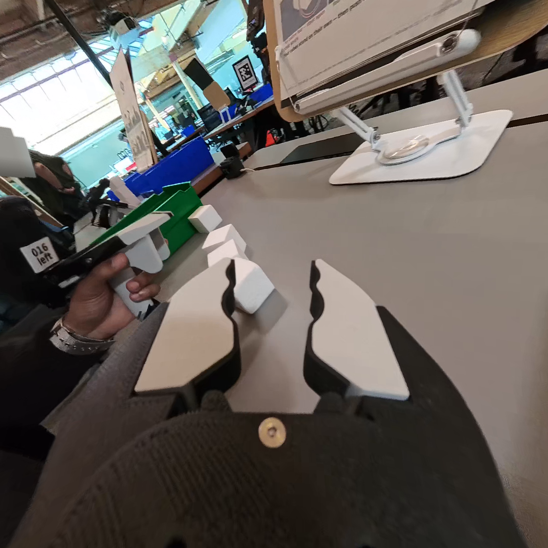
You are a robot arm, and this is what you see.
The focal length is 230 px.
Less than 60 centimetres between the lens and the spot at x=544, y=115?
yes
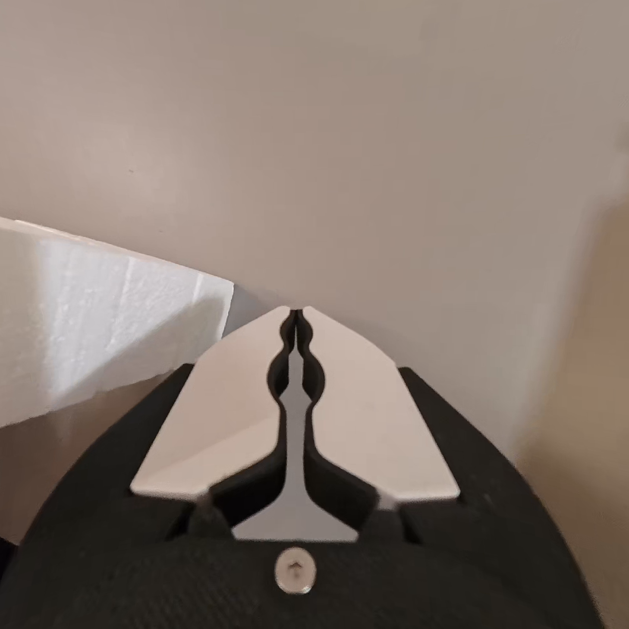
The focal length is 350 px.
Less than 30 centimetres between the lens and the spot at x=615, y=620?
yes
